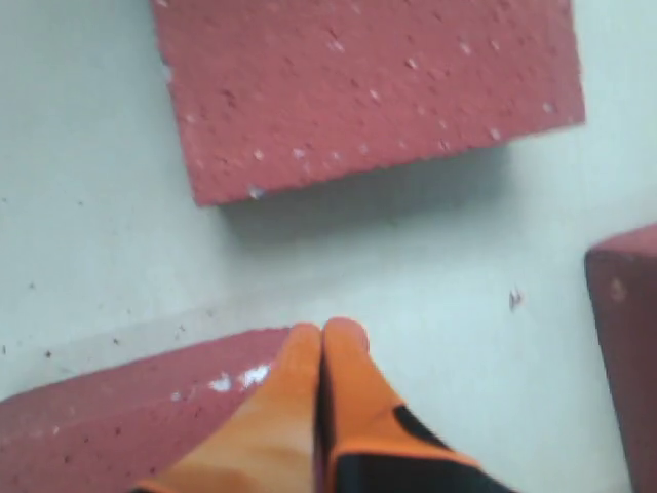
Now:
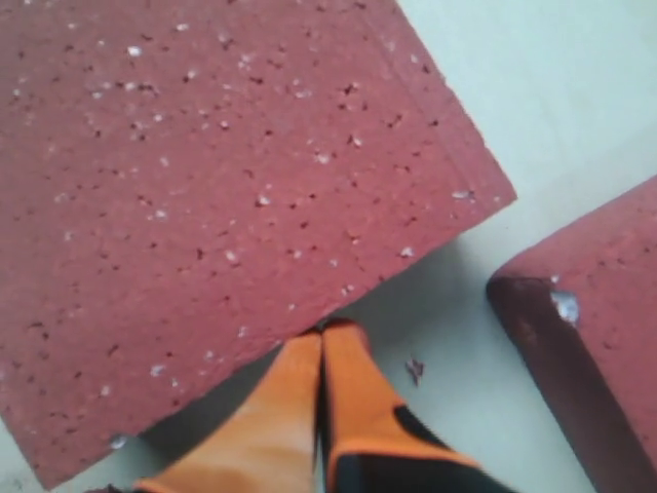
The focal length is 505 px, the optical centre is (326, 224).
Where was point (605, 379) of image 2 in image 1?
out of view
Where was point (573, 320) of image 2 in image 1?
out of view
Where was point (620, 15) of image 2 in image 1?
out of view
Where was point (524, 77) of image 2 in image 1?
out of view
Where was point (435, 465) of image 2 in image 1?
on the gripper
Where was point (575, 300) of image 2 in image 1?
out of view
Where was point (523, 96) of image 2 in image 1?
out of view
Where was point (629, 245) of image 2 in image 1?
out of view
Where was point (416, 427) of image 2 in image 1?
on the gripper
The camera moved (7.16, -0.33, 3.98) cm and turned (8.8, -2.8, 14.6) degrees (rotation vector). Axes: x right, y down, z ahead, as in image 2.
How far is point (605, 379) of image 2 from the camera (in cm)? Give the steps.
In image 1: out of view, so can't triangulate
Depth by eye ≈ 11.5 cm
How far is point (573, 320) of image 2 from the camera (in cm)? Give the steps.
In image 1: out of view, so can't triangulate
Depth by eye ≈ 11.6 cm
